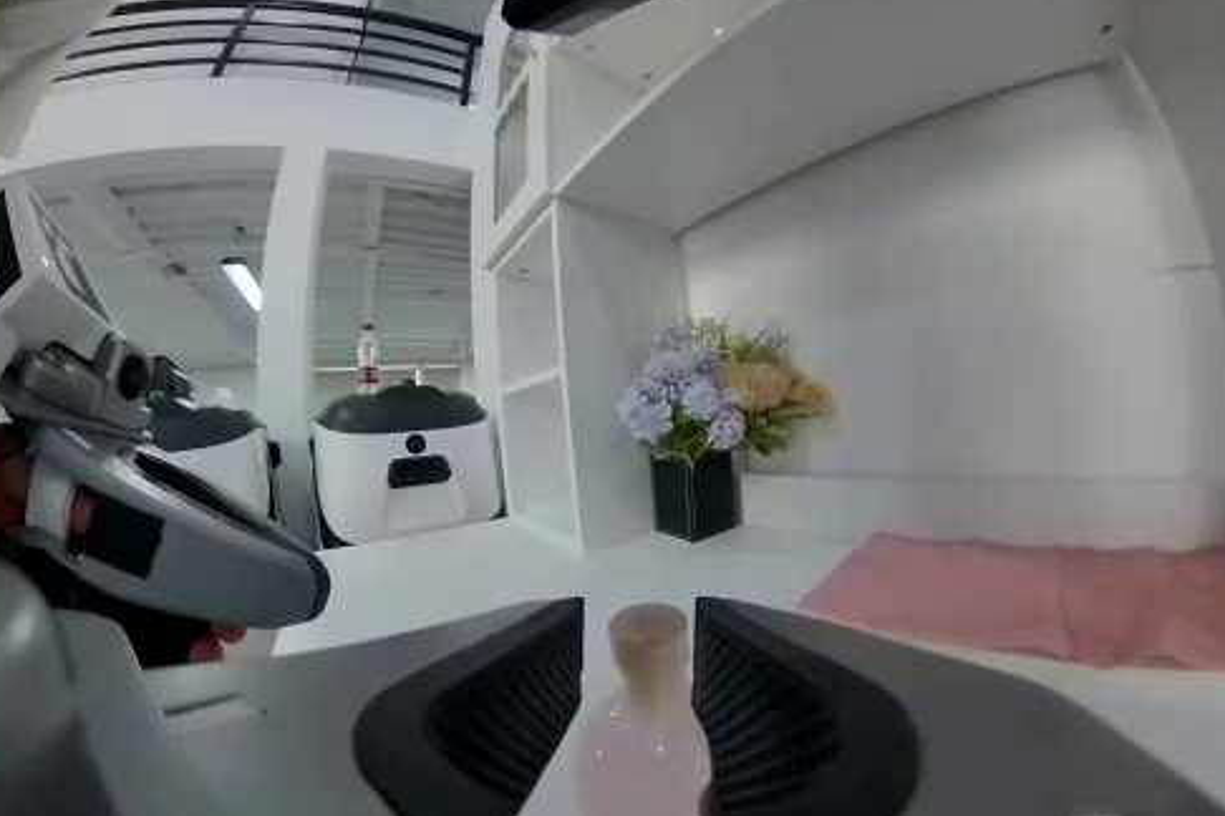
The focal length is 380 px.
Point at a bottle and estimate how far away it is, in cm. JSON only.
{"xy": [366, 336], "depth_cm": 101.7}
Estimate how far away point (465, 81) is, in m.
1.730
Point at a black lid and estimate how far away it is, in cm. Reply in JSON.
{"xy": [407, 409], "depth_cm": 92.6}
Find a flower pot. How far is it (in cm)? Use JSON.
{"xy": [696, 497], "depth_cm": 50.2}
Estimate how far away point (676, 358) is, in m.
0.425
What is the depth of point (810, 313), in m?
0.475
